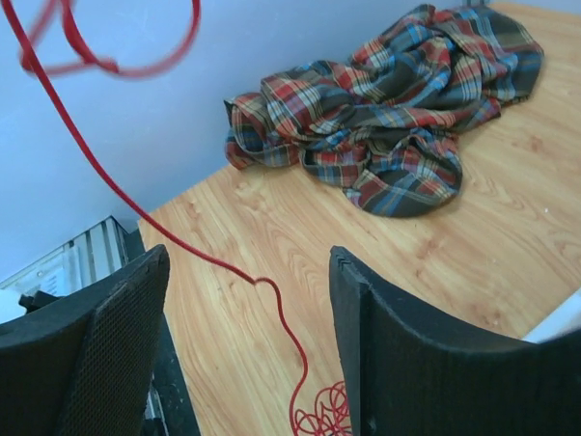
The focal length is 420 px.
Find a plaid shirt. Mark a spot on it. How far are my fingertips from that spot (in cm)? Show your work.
Where the fingertips would meet: pixel (249, 256), depth ~ 14.9 cm
Plaid shirt: pixel (362, 118), depth ~ 49.1 cm
Forward = object depth - fingertip depth = 49.1 - 14.9 = 34.2 cm
Right of the fingertips ~ 12.0 cm
Down from the fingertips ~ -11.9 cm
Total distance = sqrt(forward**2 + right**2 + down**2) = sqrt(34.2**2 + 12.0**2 + (-11.9)**2) = 38.1 cm
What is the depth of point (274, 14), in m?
0.604
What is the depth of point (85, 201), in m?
0.643
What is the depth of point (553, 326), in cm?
26.4
